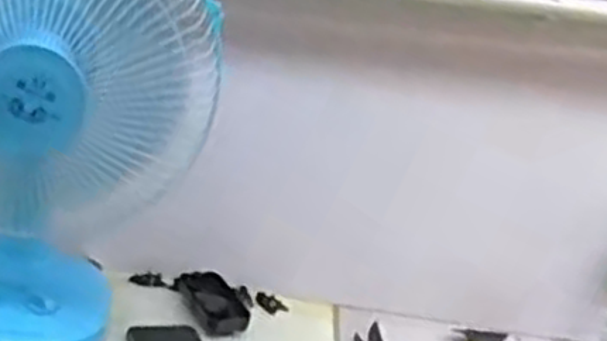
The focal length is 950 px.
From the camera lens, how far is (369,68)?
1060 millimetres

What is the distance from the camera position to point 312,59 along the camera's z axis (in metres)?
1.042

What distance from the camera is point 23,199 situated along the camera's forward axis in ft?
2.971

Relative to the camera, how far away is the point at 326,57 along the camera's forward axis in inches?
41.10

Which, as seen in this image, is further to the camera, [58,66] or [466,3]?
[466,3]

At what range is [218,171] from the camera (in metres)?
1.078

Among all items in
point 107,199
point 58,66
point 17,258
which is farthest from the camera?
point 17,258

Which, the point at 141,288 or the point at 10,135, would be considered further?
the point at 141,288

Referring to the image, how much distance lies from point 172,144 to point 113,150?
0.058m

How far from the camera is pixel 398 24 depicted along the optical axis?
103.9 cm

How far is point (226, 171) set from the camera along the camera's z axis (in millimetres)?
1081

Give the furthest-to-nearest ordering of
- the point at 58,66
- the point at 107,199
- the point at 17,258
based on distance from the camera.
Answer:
the point at 17,258
the point at 107,199
the point at 58,66

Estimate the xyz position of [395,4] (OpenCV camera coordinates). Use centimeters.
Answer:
(9.2, -17.2, 102.7)

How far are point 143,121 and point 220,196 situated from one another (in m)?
0.268

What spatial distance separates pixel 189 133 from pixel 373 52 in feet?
0.873

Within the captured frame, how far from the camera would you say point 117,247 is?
110.4 centimetres

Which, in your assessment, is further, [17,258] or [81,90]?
[17,258]

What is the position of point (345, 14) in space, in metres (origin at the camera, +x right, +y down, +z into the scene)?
(0.040, -0.162, 1.022)

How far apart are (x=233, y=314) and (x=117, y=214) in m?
0.198

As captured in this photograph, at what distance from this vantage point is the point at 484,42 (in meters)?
1.055

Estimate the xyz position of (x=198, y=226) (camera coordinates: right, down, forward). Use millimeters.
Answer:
(-122, 65, 1102)

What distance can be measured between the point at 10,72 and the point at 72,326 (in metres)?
0.300

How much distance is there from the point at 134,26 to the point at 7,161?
0.185 metres
